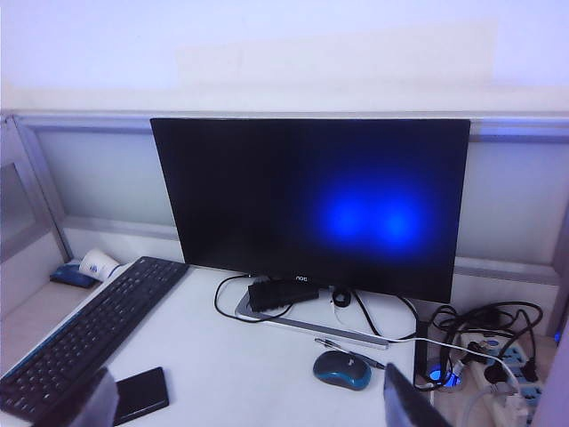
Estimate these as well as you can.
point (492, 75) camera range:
0.667m.
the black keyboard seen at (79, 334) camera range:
0.809m.
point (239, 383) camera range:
0.705m.
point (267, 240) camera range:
0.776m.
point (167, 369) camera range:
0.743m.
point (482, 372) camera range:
0.714m.
